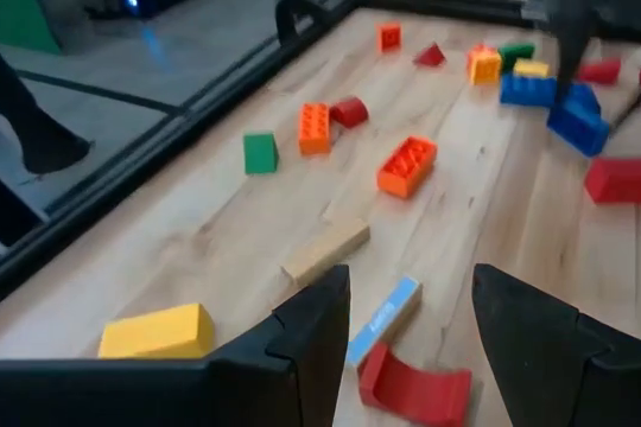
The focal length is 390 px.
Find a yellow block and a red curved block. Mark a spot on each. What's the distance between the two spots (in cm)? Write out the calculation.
Yellow block: pixel (170, 333), depth ≈ 24.3 cm
Red curved block: pixel (425, 396), depth ≈ 22.8 cm
Difference in the image plane ≈ 16.4 cm
Depth difference = 24.3 − 22.8 = 1.5 cm
Distance = √(difference in the image plane² + depth difference²) = √(16.4² + 1.5²) = 16.5 cm
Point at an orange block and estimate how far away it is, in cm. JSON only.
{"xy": [407, 167], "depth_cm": 35.9}
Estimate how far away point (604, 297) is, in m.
0.28
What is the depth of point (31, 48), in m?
2.78
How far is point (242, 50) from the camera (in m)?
2.65
